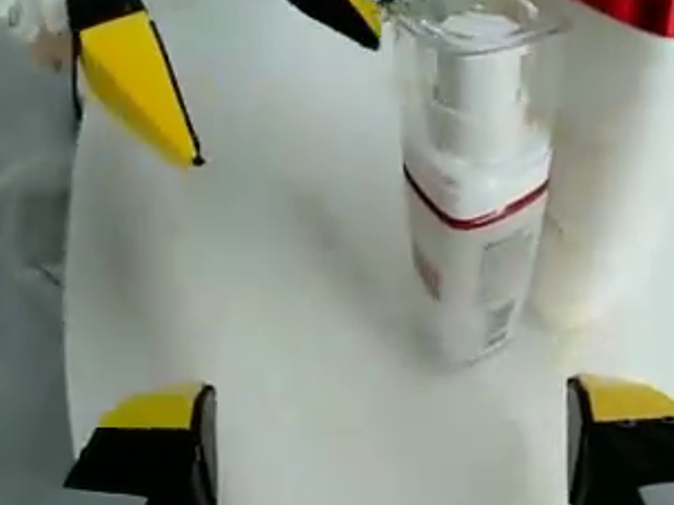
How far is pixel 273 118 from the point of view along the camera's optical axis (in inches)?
10.85

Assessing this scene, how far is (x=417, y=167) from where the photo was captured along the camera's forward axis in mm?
99

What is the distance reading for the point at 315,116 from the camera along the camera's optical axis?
0.268 meters

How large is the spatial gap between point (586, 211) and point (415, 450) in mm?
94

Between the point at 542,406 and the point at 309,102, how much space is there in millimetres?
216

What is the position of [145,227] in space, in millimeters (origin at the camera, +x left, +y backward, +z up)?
(103, -237, 11)

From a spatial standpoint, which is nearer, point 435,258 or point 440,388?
point 435,258

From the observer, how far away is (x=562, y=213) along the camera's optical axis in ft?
0.388

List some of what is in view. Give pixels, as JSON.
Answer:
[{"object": "small clear-capped pump bottle", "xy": [475, 180]}]

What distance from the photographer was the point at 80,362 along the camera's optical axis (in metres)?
0.191

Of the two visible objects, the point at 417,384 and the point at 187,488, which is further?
the point at 417,384

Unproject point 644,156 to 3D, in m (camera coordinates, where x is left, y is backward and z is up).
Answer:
(-0.069, -0.088, 0.020)

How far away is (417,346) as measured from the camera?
0.170 metres

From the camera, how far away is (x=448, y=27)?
0.077 metres

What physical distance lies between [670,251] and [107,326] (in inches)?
10.01

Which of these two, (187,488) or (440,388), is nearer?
(187,488)

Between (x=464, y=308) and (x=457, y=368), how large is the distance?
0.154 ft

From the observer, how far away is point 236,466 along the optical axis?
0.153 meters
